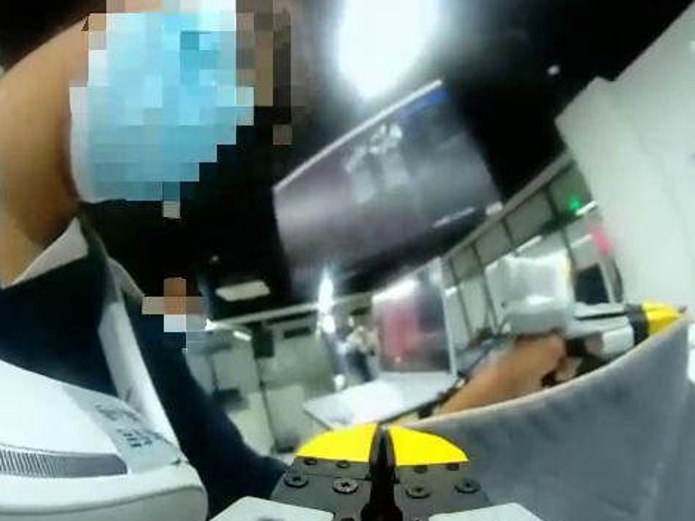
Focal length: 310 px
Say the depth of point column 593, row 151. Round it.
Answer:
about 204 centimetres
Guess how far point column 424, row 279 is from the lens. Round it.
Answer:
about 64 centimetres
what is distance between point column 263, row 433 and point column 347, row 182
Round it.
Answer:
about 352 centimetres
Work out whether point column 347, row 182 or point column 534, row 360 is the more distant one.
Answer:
point column 347, row 182
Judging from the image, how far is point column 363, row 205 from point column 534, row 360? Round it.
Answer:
about 55 centimetres
